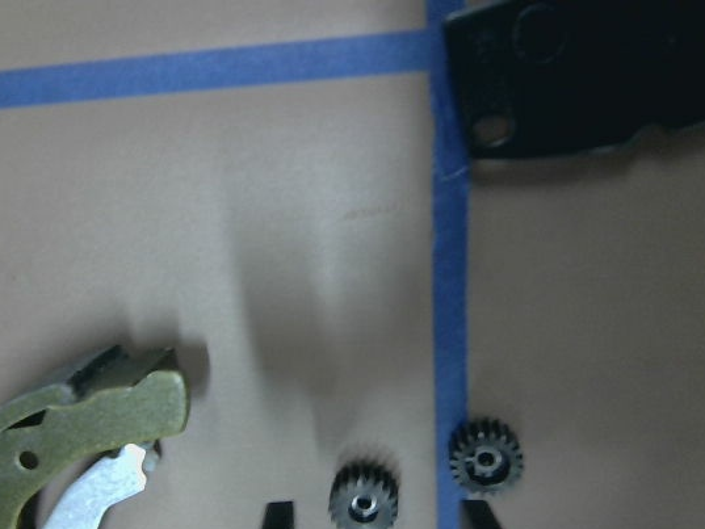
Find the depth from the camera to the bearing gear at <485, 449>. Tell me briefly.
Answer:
7.1 in or so.
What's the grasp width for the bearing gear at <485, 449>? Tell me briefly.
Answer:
About 0.8 in, judging by the image.
